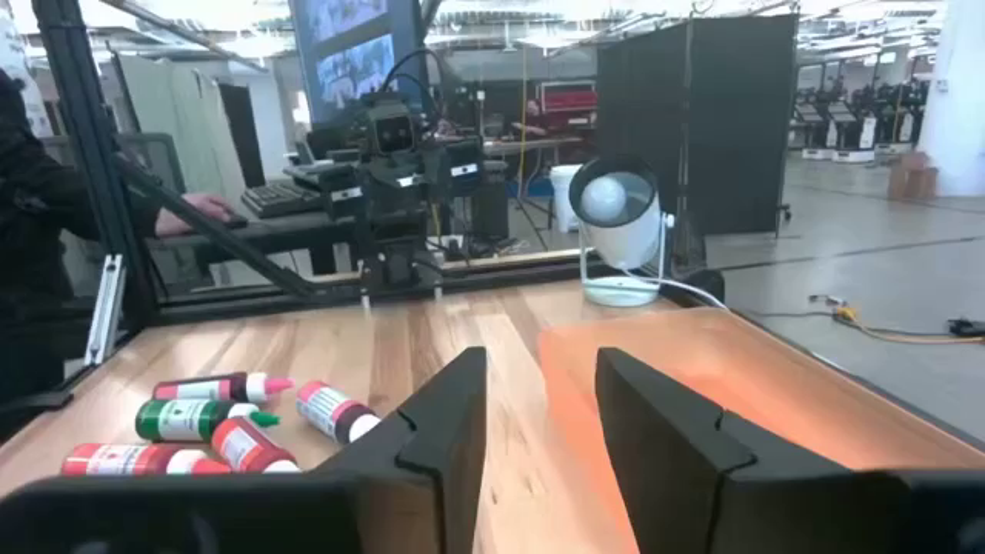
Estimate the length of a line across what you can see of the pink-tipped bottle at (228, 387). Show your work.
Actual size ≈ 11.7 cm
Endpoints: (154, 387), (290, 387)
Apparent size = 290 − 154 = 136 px
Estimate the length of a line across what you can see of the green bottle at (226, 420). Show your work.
Actual size ≈ 11.5 cm
Endpoints: (136, 420), (277, 420)
Apparent size = 277 − 136 = 141 px
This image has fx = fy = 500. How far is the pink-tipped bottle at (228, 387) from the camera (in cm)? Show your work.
Distance = focal length × actual size / apparent size = 500 × 11.7 / 136 = 43.0 cm
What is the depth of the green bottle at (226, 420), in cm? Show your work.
Distance = focal length × actual size / apparent size = 500 × 11.5 / 141 = 40.8 cm
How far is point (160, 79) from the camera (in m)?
3.675
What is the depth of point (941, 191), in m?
4.459
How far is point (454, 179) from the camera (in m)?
0.588
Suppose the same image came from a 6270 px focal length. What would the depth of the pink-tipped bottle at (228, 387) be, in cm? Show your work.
Distance = focal length × actual size / apparent size = 6270 × 11.7 / 136 = 539.4 cm
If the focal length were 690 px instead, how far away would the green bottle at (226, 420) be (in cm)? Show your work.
Distance = focal length × actual size / apparent size = 690 × 11.5 / 141 = 56.3 cm
